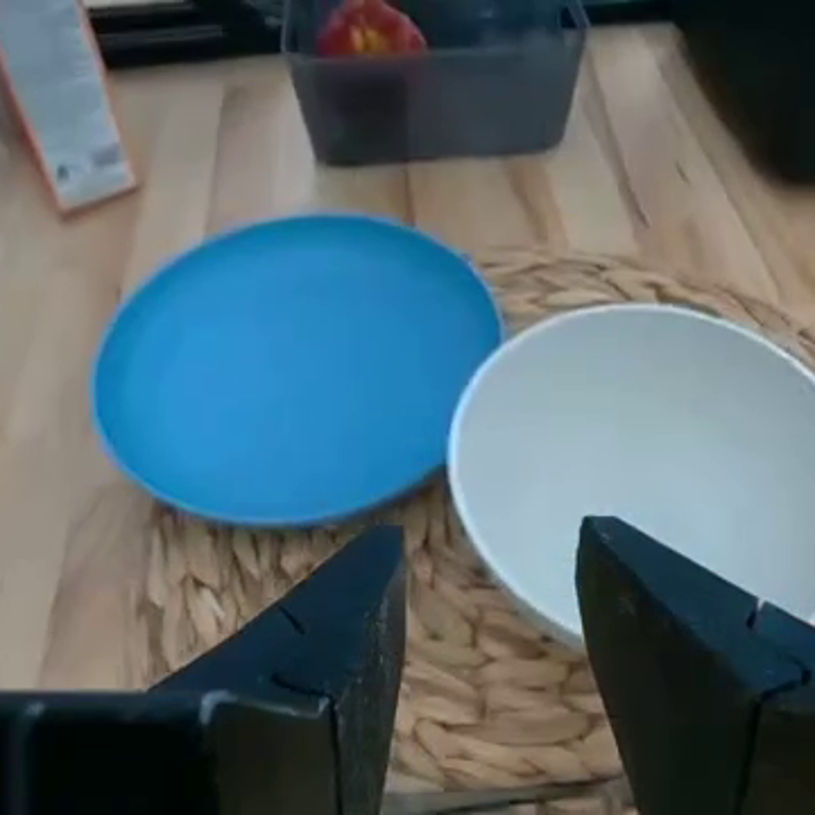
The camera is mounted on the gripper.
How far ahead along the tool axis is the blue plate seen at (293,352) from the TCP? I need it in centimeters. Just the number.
27.8
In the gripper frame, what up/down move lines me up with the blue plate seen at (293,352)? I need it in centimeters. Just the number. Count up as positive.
-5.0
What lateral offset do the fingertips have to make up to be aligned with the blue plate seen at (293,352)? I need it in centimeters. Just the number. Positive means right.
-8.4
